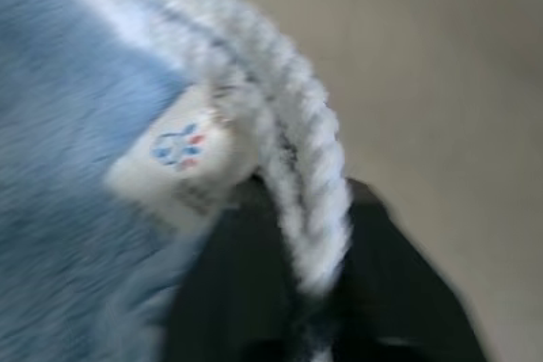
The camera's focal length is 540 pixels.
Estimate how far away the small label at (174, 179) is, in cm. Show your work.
Physical size ~ 2.4 cm
Endpoints: (144, 211), (229, 123)
Size in pixels = sqrt((229 - 144)**2 + (211 - 123)**2) = 122 px
Distance from the camera = focal length * physical size / size in pixels = 540 * 2.4 / 122 = 10.6 cm
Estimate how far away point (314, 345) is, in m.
0.067
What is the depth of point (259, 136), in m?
0.089
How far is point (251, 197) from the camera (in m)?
0.078
